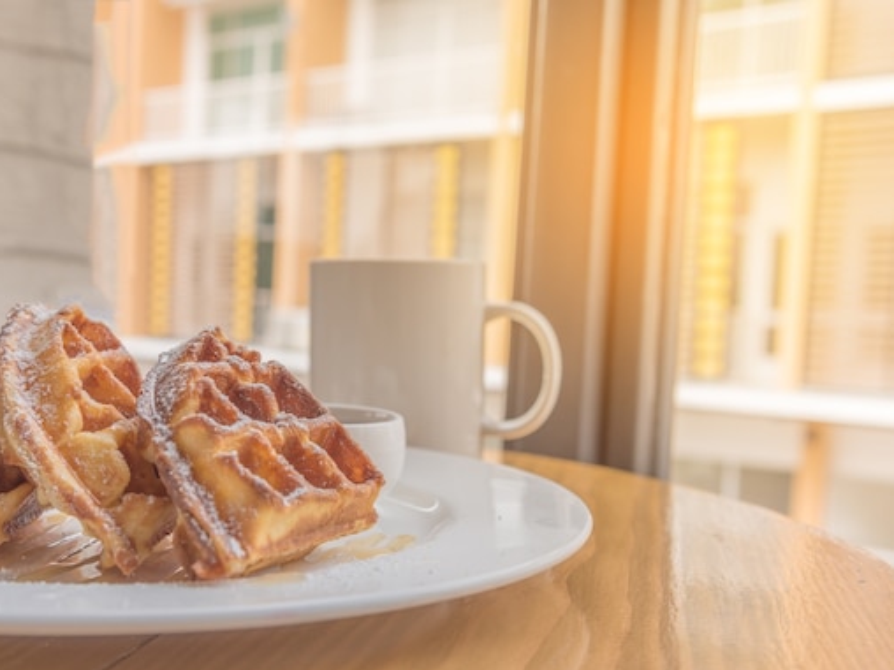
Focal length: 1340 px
What's the physical length of the waffle at column 80, row 429?
Around 98 mm.
What's the physical length of the white coffee mug?
Around 131 mm.
Is the waffle at column 80, row 429 nearer to the camera than the white coffee mug, or the other way round?
The waffle.
gripper aperture needed for the white coffee mug?
Around 80 mm.
